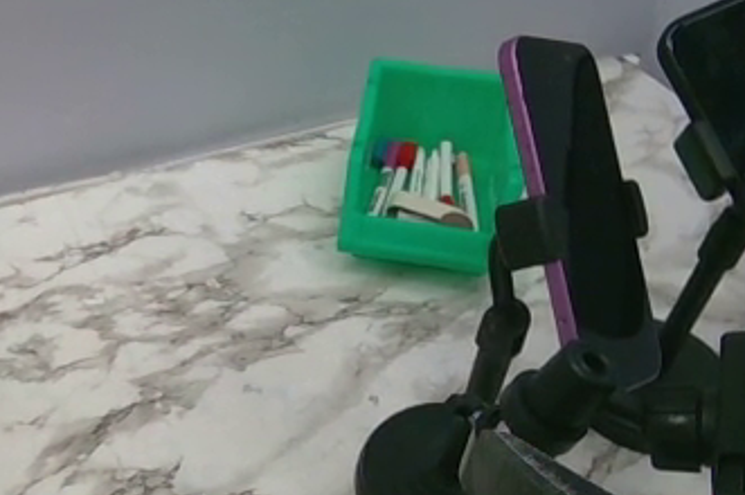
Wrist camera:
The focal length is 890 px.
Operator: A crop window starts centred on the image; to move it farther from the purple-edged phone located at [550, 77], should it slide right or left?
Robot: Left.
Operator: Suppose two grippers wait at opposite side edges of the image. Which one, left or right, has the shorter reach to the purple-edged phone?
Robot: Right.
